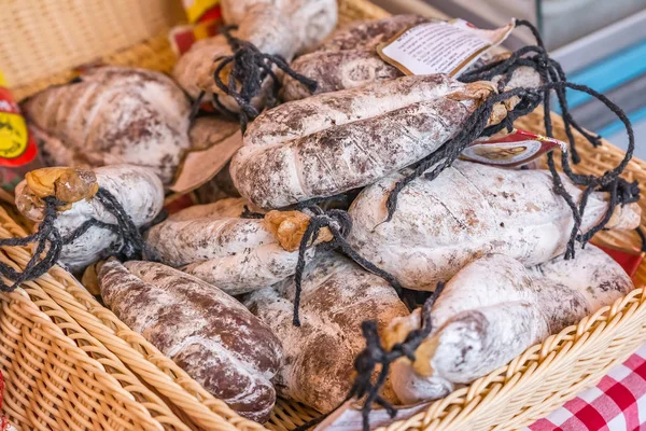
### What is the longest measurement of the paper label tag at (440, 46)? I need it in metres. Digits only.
0.096

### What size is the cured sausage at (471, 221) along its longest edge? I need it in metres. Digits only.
0.184

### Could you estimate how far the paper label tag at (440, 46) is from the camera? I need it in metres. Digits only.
0.716

